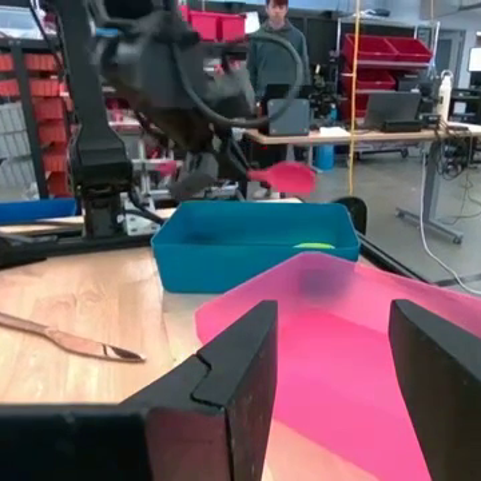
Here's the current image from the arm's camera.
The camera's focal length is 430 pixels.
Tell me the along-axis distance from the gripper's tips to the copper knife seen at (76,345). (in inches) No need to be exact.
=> 11
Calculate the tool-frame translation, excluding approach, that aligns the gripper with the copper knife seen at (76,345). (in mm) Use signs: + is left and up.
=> [226, -193]
